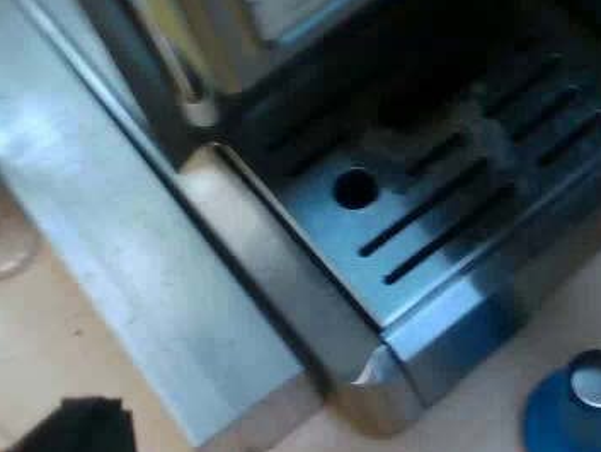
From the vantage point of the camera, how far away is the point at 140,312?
413 mm

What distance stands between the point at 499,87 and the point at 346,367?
0.438 feet

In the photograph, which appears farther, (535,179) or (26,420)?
(26,420)

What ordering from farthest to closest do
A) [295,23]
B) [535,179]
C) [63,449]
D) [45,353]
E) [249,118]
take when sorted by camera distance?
[45,353], [249,118], [535,179], [295,23], [63,449]

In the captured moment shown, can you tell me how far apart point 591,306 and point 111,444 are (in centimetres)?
35.8

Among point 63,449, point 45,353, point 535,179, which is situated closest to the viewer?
point 63,449

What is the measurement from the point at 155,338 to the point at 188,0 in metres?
0.215

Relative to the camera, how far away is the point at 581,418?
0.355 meters

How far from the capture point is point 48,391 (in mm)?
462

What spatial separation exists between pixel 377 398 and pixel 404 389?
0.44 inches

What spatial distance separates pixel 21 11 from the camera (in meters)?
0.488

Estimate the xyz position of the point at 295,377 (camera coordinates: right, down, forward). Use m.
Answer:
(-0.002, 0.058, 0.393)

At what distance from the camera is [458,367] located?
0.412 m

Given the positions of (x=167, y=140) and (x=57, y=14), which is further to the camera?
(x=57, y=14)

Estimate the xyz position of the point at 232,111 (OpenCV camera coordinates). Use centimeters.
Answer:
(-2.8, -4.7, 42.9)

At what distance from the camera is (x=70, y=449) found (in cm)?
10.1

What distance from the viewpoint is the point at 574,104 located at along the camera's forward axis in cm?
41.4

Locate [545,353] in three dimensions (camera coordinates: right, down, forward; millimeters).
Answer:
(104, 54, 430)

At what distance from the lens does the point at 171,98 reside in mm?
406

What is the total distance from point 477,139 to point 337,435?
13.6 cm

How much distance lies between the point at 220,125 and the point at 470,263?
11.8cm

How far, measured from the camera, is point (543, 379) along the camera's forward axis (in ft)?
1.363

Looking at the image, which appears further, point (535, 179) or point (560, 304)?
point (560, 304)
